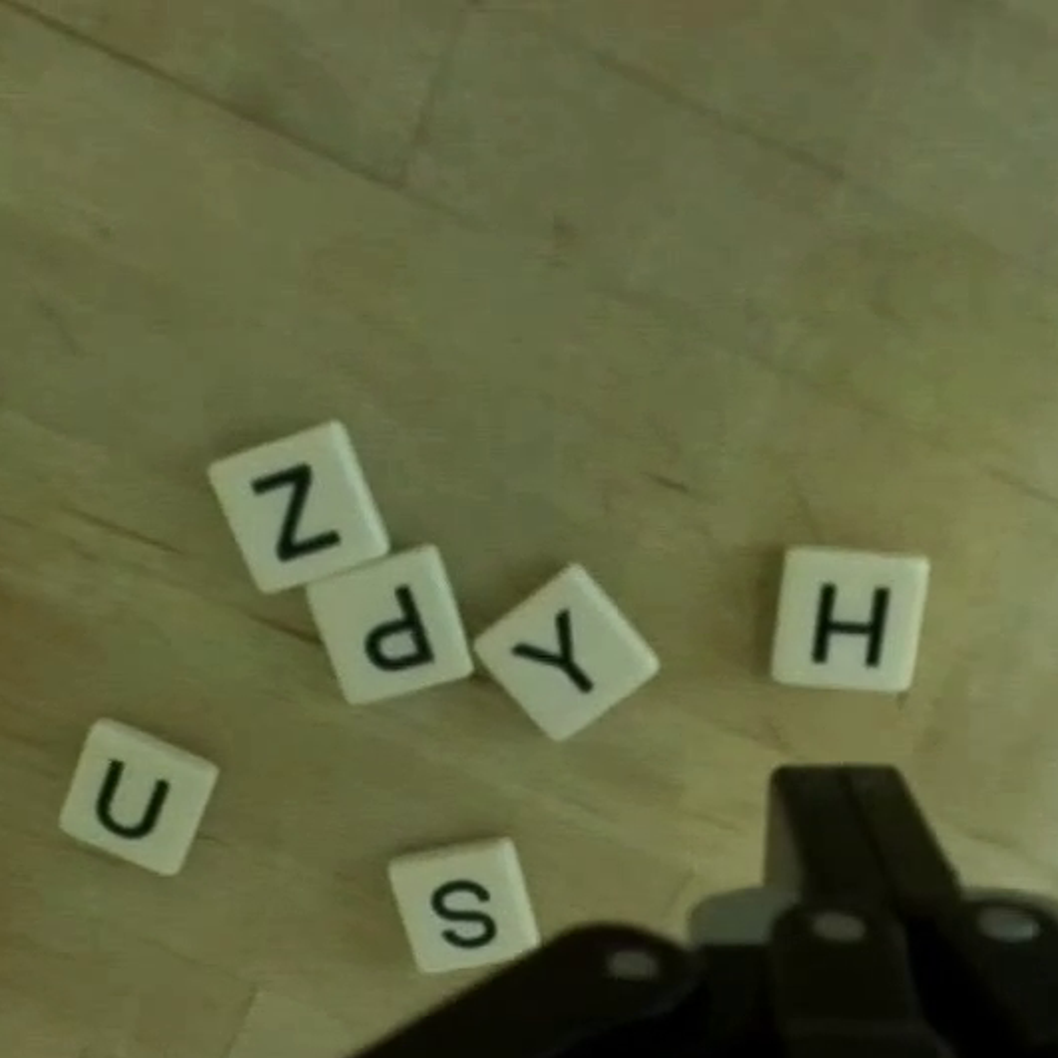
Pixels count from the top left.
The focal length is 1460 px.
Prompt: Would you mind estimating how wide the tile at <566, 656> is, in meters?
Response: I'd estimate 0.019 m.

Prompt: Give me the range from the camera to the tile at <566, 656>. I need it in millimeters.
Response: 197 mm, roughly.

